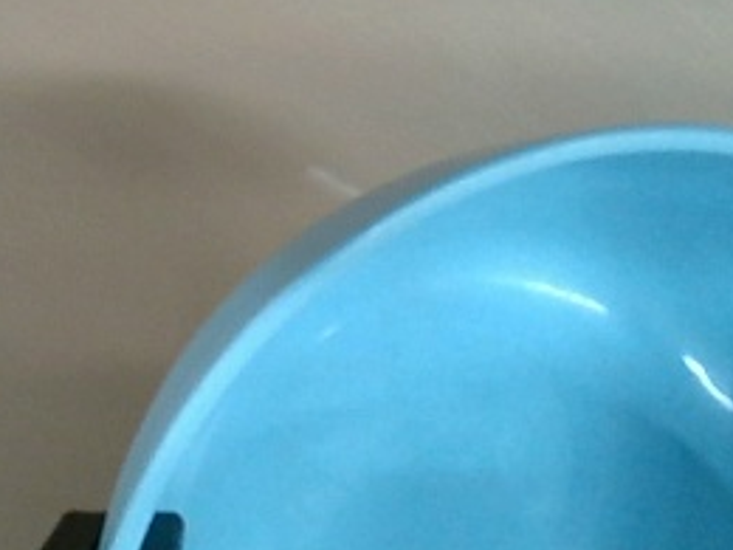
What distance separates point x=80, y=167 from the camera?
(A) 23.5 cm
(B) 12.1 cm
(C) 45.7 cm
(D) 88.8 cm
(A)
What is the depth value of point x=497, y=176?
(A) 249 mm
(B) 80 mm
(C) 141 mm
(C)
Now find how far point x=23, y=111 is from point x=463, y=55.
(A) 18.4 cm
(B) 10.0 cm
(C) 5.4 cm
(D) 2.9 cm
(B)
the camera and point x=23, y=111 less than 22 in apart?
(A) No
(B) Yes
(B)
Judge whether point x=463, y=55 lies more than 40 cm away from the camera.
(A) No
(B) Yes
(A)
